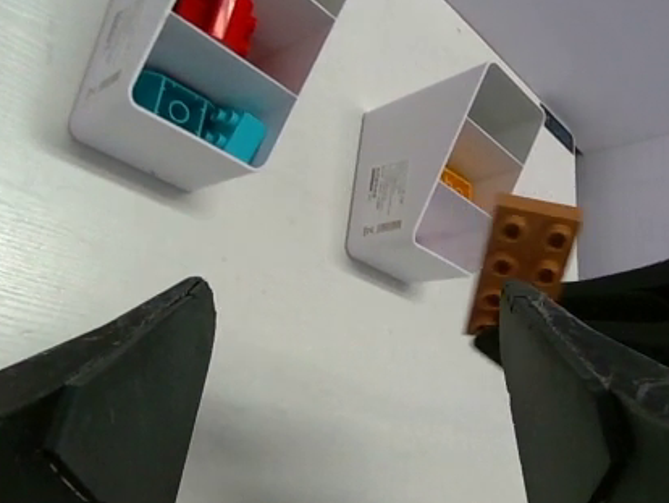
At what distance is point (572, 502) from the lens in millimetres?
92

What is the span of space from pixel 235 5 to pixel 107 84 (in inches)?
3.23

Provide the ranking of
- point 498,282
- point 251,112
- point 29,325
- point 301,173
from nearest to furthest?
1. point 498,282
2. point 29,325
3. point 251,112
4. point 301,173

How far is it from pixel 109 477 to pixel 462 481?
561 mm

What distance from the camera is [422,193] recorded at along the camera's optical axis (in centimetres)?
48.7

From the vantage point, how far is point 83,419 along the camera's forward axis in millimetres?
89

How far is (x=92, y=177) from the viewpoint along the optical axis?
1.258 feet

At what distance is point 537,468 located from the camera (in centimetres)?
11.3

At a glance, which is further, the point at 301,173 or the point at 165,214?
the point at 301,173

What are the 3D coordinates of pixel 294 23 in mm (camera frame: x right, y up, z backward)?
(-25, 143, -394)

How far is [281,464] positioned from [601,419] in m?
0.40

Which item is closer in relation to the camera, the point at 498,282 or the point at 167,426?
the point at 167,426

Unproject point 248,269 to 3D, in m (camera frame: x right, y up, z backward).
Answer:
(-0.061, -0.012, -0.457)

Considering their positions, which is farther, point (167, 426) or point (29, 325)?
point (29, 325)

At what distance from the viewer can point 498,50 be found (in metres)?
0.79

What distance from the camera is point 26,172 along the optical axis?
356mm

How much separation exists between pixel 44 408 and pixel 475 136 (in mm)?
465

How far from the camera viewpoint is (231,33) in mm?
355

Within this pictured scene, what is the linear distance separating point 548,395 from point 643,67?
2.650 feet

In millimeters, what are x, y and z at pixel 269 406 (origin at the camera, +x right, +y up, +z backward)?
(-45, -108, -453)

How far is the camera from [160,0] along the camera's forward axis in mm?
335

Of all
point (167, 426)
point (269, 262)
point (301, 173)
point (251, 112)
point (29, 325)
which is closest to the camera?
point (167, 426)

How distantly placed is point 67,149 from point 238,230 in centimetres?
12.7
